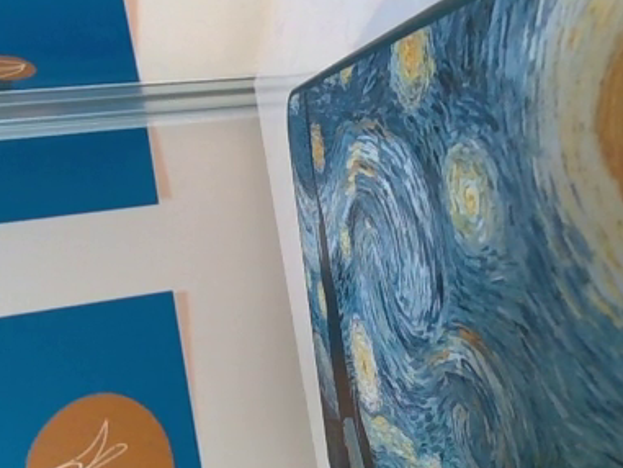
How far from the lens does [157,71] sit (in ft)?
2.54

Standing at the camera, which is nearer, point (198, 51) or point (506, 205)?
point (506, 205)

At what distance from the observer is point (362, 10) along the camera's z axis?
1.162ft

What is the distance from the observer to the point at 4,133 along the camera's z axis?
79.4 centimetres

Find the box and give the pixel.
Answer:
(591, 247)

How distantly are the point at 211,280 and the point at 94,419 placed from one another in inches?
8.27

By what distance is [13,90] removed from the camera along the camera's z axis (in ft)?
2.52

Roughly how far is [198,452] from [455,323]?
73.7cm

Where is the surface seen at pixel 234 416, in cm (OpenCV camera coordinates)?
(-9.3, 22.3, 78.3)

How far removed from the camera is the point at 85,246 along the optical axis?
79.1 centimetres

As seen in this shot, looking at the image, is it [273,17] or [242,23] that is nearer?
[273,17]

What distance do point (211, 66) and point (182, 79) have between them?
0.147 feet

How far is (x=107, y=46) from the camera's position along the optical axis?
2.295ft

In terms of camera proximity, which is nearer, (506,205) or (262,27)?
(506,205)

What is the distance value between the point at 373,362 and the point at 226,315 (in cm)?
69.2

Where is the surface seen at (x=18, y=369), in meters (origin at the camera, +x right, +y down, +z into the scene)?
(-0.331, 0.155, 0.753)

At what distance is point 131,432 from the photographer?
0.76 meters

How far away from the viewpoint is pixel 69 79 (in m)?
0.76
